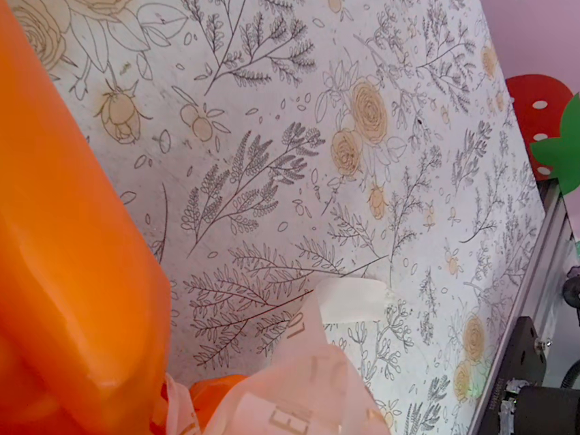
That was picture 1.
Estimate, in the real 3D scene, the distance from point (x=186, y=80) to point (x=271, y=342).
Roughly 12.2 centimetres.
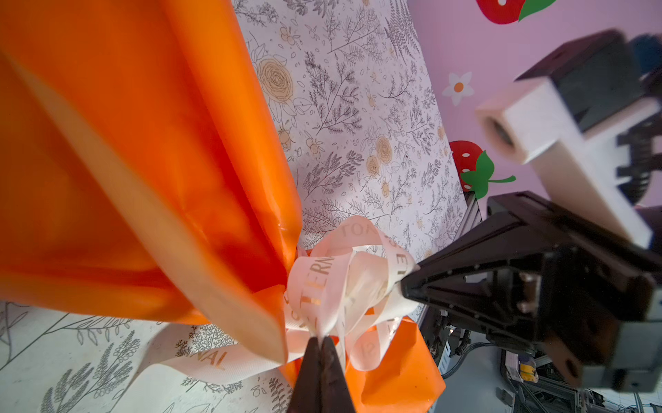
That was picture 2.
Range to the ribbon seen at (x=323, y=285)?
The camera is 10.3 centimetres from the ribbon seen at (x=323, y=285).
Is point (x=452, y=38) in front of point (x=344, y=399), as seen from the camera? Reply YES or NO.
NO
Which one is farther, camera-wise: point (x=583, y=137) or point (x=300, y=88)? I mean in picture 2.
Farther: point (x=300, y=88)
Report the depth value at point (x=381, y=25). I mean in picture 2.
That's 36.3 centimetres.
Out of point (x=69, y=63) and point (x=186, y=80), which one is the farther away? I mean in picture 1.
Farther: point (x=186, y=80)
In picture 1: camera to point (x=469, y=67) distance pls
It's roughly 43.5 centimetres from the lens.
